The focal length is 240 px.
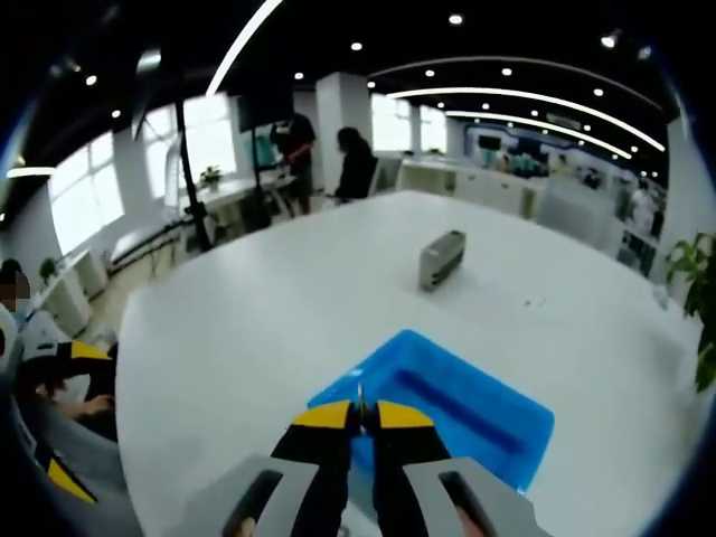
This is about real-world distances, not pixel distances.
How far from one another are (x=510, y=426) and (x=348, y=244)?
18.42 inches

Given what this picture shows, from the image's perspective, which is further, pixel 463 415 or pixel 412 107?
pixel 412 107

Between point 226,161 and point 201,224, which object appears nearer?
point 201,224

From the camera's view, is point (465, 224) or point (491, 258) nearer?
point (491, 258)

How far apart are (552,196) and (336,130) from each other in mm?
3244

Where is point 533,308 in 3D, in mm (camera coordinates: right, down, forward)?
(282, 39, 316)

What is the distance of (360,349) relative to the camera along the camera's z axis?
0.908ft

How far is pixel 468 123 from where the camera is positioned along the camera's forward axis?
465.5 cm

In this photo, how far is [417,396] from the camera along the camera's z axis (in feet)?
0.70

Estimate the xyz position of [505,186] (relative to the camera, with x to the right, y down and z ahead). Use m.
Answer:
(1.438, -0.985, 1.920)

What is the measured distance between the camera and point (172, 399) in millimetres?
196

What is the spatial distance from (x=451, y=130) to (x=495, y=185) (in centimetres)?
427.3

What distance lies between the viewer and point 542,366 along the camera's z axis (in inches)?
8.81

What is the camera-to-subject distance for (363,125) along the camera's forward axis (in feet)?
10.76

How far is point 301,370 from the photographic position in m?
0.25

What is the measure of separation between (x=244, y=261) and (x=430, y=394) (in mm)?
470

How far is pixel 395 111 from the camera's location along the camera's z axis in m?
4.27

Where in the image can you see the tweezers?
(361,395)
